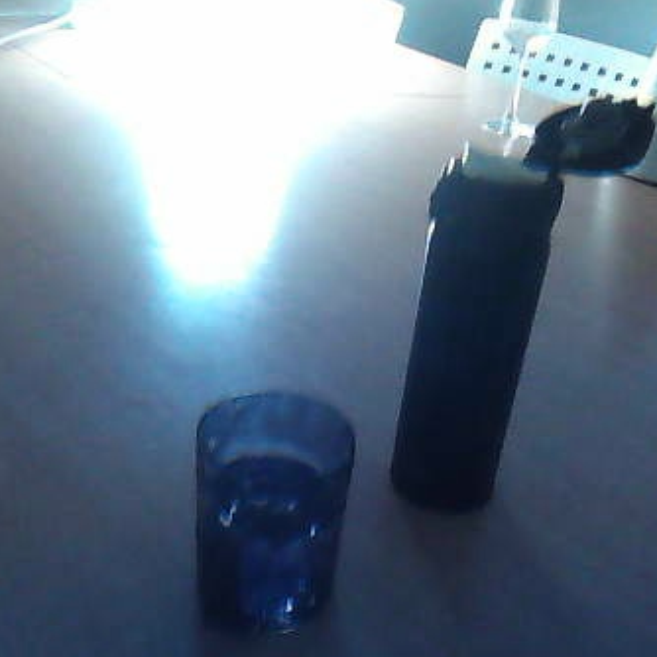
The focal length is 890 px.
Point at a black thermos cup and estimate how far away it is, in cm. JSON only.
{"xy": [492, 207], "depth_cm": 45.2}
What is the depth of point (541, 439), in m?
0.62
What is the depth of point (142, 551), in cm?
50.0
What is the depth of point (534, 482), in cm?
57.9
